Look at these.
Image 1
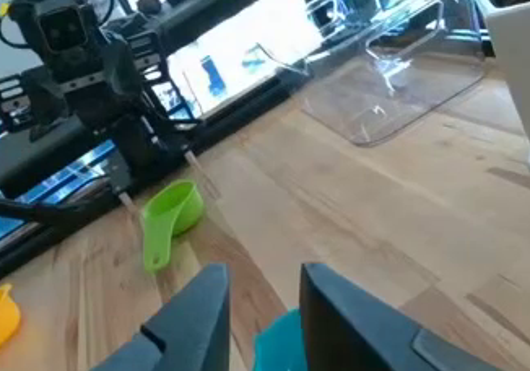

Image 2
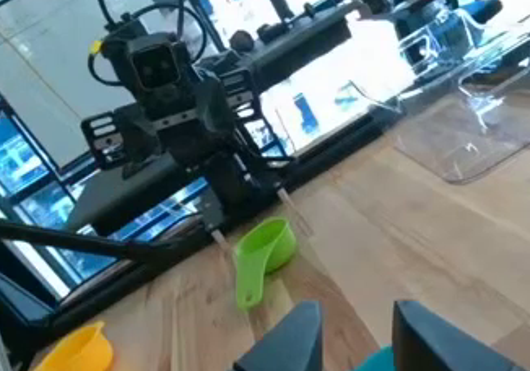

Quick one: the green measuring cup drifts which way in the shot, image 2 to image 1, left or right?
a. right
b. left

b

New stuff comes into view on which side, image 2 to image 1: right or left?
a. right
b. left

a

